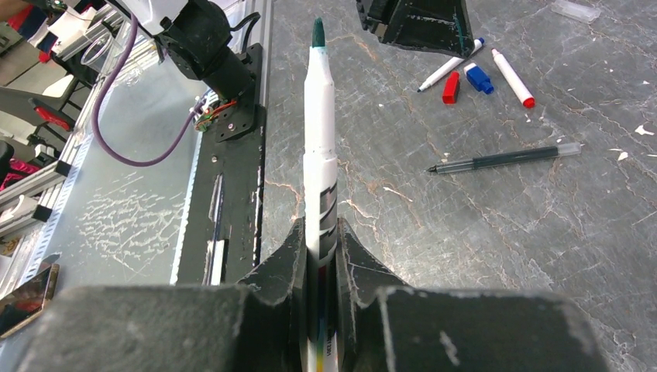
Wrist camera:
Give me the depth of pixel (576, 284).
Roughly 225mm.
For this image, is pixel (314, 161) less than 80mm away from the camera? Write 1 for yes and 0 for no.
0
What's the z-distance of pixel (562, 265) from the camera?
Roughly 234mm.
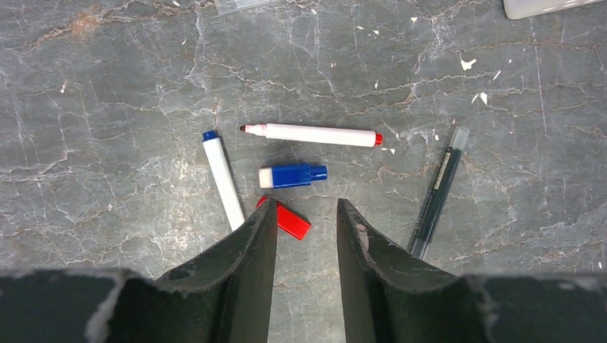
Give me the depth of pixel (477, 43).
Roughly 219mm.
For this image, is pixel (468, 80) less than 440mm away from the camera? Write 1 for yes and 0 for no.
1
What's the z-distance of pixel (191, 142) from the camera?
Roughly 204mm.
